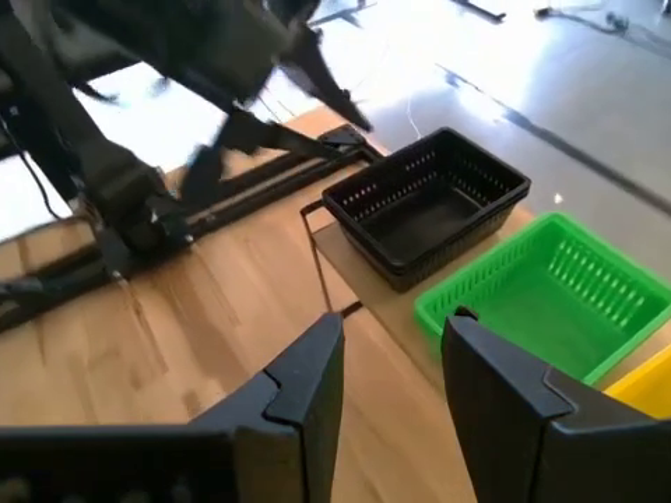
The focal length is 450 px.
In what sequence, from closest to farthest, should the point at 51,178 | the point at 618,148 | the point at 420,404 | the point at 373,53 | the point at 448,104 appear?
the point at 420,404 → the point at 51,178 → the point at 618,148 → the point at 448,104 → the point at 373,53

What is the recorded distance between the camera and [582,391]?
0.217ft

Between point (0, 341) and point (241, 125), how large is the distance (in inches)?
20.13

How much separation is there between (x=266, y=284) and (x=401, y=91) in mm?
2337

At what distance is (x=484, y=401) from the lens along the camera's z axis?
0.078 metres

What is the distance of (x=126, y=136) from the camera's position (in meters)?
0.879

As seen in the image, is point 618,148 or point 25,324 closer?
point 25,324

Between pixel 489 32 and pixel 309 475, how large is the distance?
3.482 m

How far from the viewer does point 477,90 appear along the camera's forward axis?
257.9cm

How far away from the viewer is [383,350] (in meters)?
0.540

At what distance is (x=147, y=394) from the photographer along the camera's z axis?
0.532m

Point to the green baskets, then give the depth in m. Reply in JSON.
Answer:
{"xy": [554, 292], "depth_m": 0.382}

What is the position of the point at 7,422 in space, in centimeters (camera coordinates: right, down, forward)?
(-37.5, 19.6, 52.7)

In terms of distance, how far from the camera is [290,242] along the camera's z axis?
66.8cm

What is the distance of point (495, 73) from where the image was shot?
268.1cm

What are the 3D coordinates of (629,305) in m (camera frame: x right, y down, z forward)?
(0.222, 0.041, 0.332)

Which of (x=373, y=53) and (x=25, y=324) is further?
(x=373, y=53)

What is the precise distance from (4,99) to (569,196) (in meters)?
1.992
